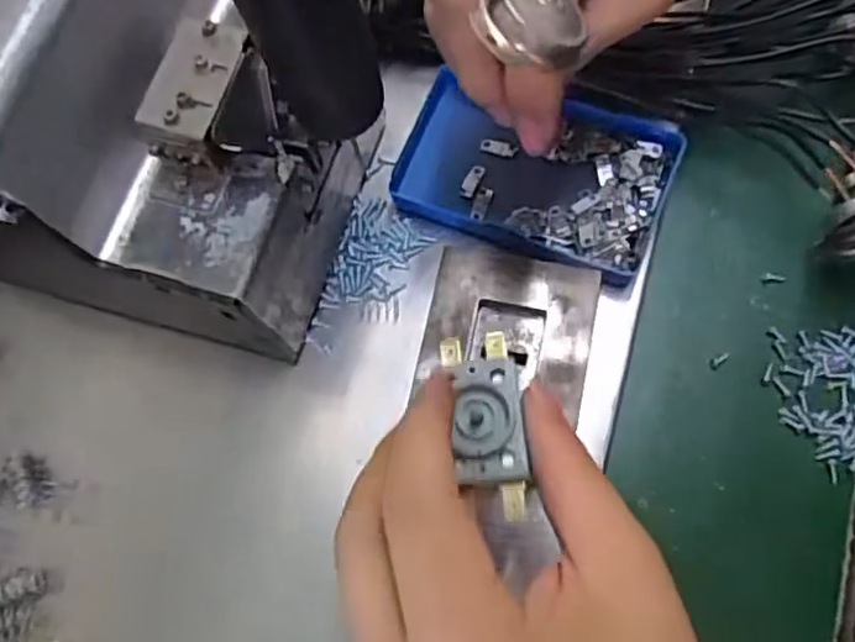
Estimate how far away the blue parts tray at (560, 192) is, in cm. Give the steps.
Edge pixels: (412, 127), (661, 213)
Real size ~ 11.8 cm
Size in pixels = sqrt((661 - 412)**2 + (213 - 127)**2) = 263 px
Focal length ~ 750 px
Distance = focal length * real size / size in pixels = 750 * 11.8 / 263 = 33.7 cm
